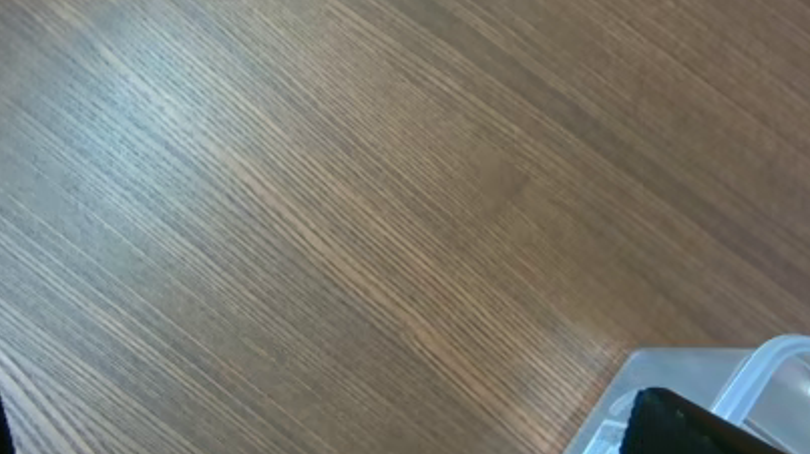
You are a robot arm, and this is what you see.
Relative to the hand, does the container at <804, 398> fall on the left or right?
right

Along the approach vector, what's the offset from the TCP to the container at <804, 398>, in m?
0.167m

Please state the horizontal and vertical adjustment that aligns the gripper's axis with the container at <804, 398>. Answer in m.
0.235m to the right / 0.158m down

